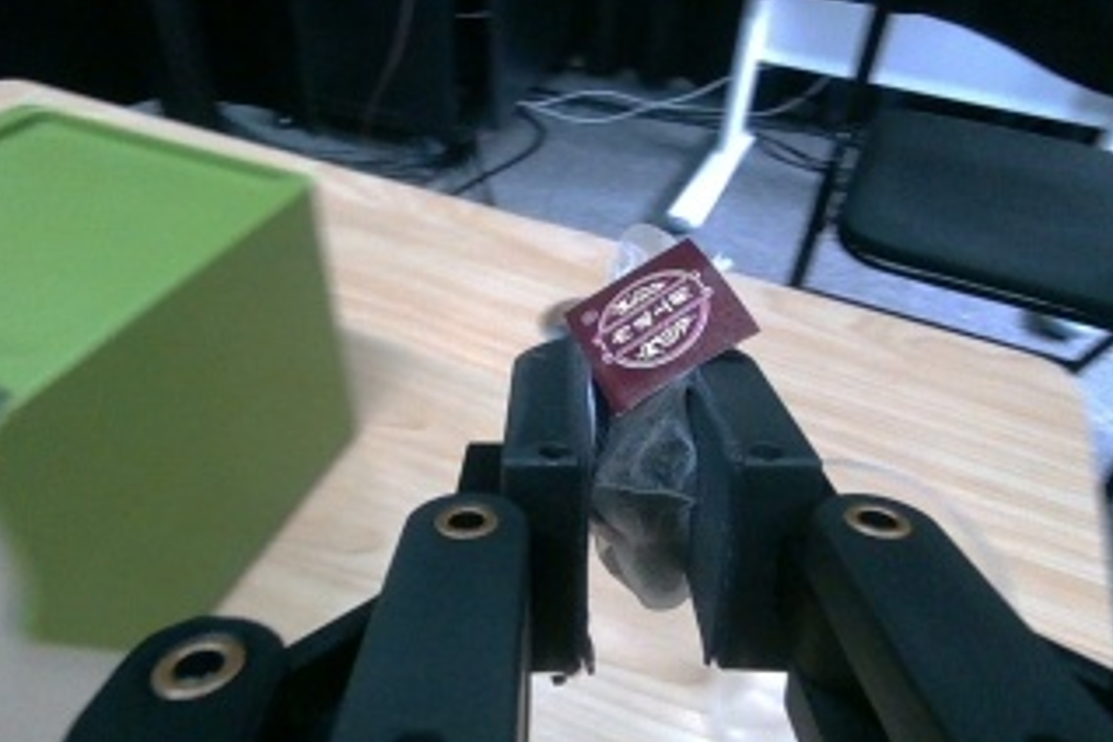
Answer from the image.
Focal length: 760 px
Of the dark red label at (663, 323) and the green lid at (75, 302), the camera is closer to the dark red label.
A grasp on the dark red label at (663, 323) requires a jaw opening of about 1.9 cm.
